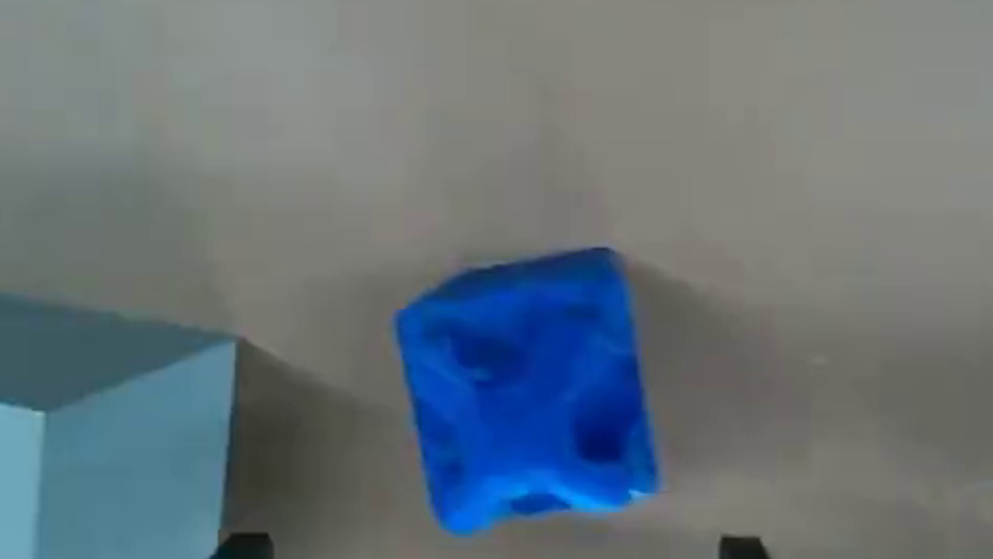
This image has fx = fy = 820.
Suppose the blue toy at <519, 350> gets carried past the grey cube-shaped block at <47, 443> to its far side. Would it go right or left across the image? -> Left
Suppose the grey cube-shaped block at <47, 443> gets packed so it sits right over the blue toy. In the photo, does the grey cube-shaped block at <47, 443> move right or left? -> Right
